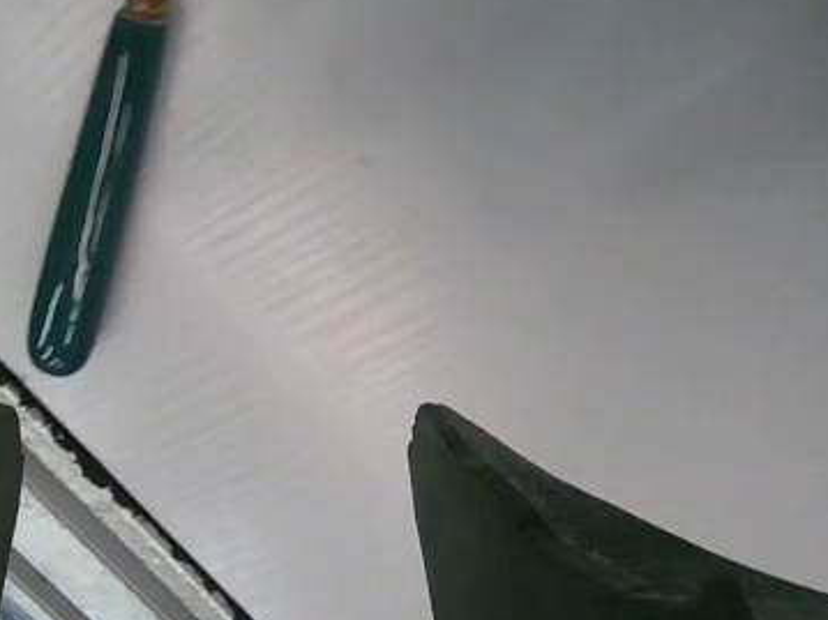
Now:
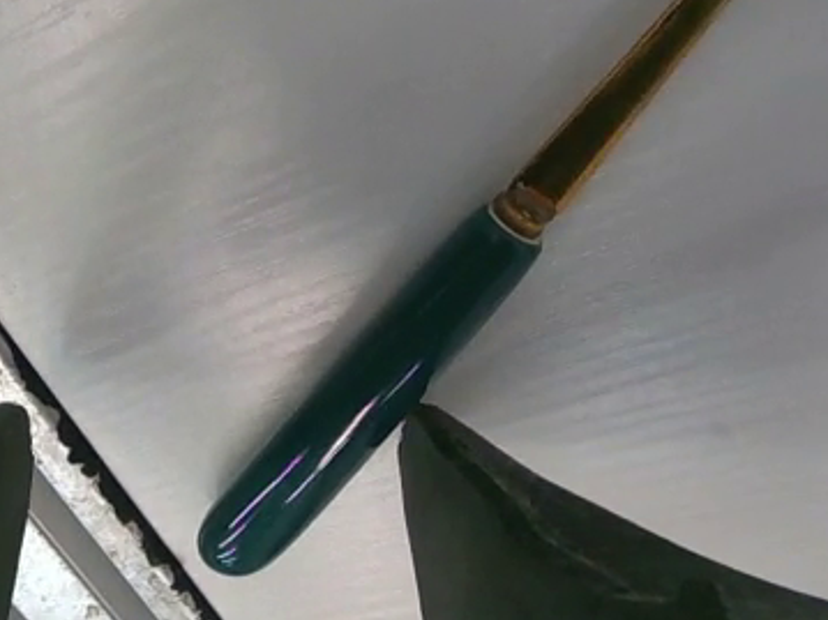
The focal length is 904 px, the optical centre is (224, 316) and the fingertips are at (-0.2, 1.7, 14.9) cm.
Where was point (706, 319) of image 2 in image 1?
[313, 46]
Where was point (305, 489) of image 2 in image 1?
[84, 279]
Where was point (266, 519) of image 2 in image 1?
[67, 316]
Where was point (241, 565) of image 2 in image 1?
[63, 366]
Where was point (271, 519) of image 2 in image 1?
[70, 315]
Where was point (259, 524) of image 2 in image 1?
[63, 321]
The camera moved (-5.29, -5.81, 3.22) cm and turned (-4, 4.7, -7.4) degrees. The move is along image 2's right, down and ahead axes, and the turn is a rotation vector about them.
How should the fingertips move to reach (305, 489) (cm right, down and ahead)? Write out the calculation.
Match in image 1: (84, 279)
Lens distortion: small
Without the rotation = (84, 279) rotated by (4, -4.7, 7.4) degrees = (16, 192)
Disparity in y = 192 - 489 = -297 px
Pixels from centre = 192 - 316 = -124 px
Depth = (focal length * move down - pixels from centre * move ahead) / disparity = (904 * (-5.81) - (-124) * 3.22) / (-297) = (-5252.24 - (-399.28)) / (-297) = -4852.96 / (-297) = 16.3 cm
Right of the camera = (x - centre x) * depth / focal length = (305 - 224) * 16.3 / 904 = 1.5 cm
Down from the camera = (y - centre y) * depth / focal length = (489 - 316) * 16.3 / 904 = 3.1 cm
Offset = (right, down, depth) - fingertips = (1.5, 3.1, 16.3) - (-0.2, 1.7, 14.9) = (1.7, 1.4, 1.4) cm
Between the fingers? no
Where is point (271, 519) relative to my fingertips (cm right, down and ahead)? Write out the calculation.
Match in image 1: (70, 315)
Lens distortion: small
Without the rotation = (70, 315) rotated by (4, -4.7, 7.4) degrees = (-2, 226)
Disparity in y = 226 - 519 = -293 px
Pixels from centre = 226 - 316 = -90 px
Depth = (focal length * move down - pixels from centre * move ahead) / disparity = (904 * (-5.81) - (-90) * 3.22) / (-293) = (-5252.24 - (-289.8)) / (-293) = -4962.44 / (-293) = 16.9 cm
Right of the camera = (x - centre x) * depth / focal length = (271 - 224) * 16.9 / 904 = 0.9 cm
Down from the camera = (y - centre y) * depth / focal length = (519 - 316) * 16.9 / 904 = 3.8 cm
Offset = (right, down, depth) - fingertips = (0.9, 3.8, 16.9) - (-0.2, 1.7, 14.9) = (1.1, 2.1, 2.0) cm
Between the fingers? no
